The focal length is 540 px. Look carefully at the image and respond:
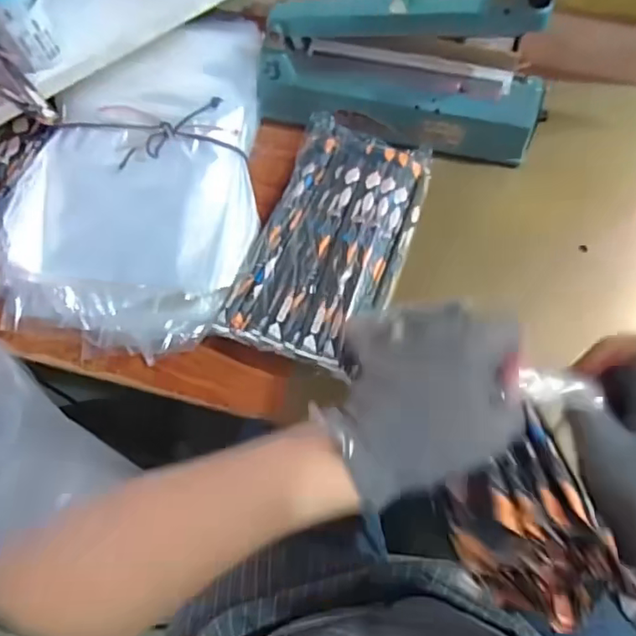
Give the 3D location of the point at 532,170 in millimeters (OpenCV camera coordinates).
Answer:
(333, -229, 815)

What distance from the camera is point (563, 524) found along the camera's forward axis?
0.262 metres

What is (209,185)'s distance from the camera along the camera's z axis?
540 mm

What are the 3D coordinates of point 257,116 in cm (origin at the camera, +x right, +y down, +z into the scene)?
(-6.6, -22.4, 59.5)

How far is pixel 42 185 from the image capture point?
0.526m

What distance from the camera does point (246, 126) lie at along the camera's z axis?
0.571 meters

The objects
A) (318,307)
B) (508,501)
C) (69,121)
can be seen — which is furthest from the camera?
(69,121)

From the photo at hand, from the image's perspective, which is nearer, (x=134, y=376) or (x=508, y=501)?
(x=508, y=501)

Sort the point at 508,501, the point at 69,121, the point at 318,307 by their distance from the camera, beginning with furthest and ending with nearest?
the point at 69,121 → the point at 318,307 → the point at 508,501

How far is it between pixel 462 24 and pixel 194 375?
0.415m

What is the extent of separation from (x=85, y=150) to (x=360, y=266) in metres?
0.298

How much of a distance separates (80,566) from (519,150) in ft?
1.785

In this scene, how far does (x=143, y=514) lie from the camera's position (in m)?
0.265

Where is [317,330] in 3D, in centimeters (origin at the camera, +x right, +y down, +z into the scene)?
(0.0, 1.1, 48.7)

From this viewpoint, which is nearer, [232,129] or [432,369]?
[432,369]

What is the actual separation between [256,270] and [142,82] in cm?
23.7

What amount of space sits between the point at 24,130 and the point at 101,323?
26.1cm

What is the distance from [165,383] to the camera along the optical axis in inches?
20.80

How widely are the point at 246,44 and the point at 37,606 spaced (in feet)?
1.729

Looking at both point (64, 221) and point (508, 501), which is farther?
point (64, 221)

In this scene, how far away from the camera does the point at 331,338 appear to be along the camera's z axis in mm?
486

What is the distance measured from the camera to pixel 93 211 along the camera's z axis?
51.5 cm

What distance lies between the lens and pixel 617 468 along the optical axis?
28.0 centimetres
